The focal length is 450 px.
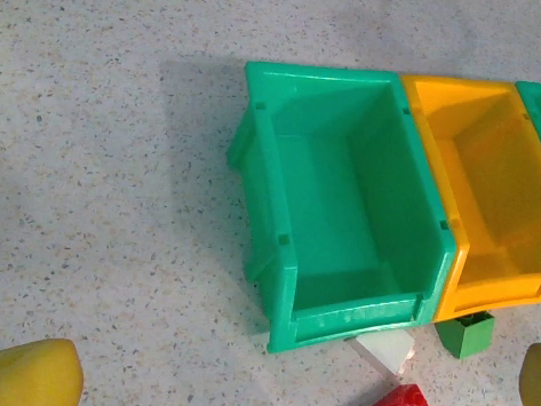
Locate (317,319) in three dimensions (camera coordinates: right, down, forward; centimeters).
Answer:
(2.9, 7.1, 27.0)

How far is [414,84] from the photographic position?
330 mm

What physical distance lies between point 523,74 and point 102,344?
527 mm

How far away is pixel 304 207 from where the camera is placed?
34.8 cm

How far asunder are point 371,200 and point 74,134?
228 millimetres

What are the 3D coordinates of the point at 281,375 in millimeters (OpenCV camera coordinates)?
(8, 114, 294)

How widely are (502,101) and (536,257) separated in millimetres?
135

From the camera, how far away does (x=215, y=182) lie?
338 millimetres

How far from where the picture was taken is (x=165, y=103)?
1.159 ft

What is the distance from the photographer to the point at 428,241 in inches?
11.47

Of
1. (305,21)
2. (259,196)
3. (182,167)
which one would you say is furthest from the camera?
(305,21)

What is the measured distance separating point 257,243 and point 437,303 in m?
0.130

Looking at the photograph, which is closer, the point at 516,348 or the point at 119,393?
the point at 119,393

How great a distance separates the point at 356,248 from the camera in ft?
1.134

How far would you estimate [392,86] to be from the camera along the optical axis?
1.057 feet

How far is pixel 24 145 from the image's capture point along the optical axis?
308 mm

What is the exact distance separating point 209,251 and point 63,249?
0.305ft

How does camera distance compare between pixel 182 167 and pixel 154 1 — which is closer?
pixel 182 167

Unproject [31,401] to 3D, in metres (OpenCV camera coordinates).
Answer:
(-0.042, 0.035, 0.080)

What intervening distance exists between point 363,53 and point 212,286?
0.930ft

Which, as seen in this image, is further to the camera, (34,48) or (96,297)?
(34,48)

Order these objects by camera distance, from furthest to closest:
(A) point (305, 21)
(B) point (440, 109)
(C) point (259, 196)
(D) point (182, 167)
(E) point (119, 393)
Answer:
1. (A) point (305, 21)
2. (B) point (440, 109)
3. (D) point (182, 167)
4. (C) point (259, 196)
5. (E) point (119, 393)

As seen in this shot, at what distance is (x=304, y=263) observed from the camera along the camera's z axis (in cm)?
32.9
